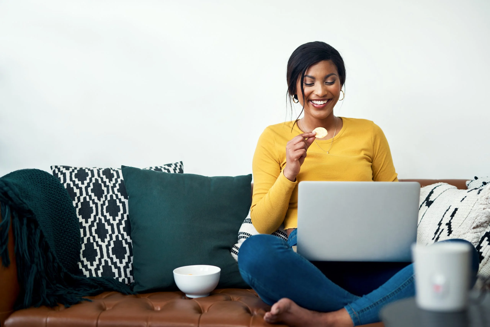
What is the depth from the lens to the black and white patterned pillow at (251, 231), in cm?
151.8
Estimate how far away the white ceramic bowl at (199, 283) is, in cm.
133.8
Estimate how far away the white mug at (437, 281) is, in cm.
63.3
